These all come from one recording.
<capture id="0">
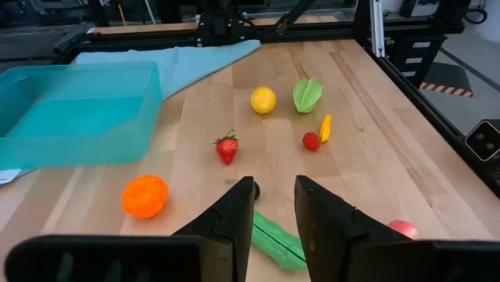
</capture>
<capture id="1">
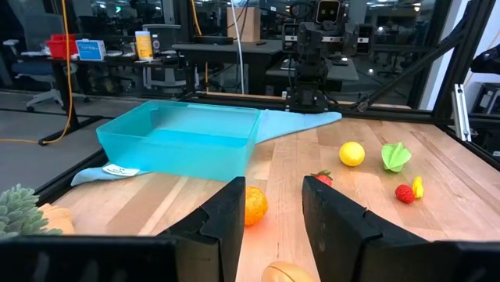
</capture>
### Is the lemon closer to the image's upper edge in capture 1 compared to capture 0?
no

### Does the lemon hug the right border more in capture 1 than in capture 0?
yes

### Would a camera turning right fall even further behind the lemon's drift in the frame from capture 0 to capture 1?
no

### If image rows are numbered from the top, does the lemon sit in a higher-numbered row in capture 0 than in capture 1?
no

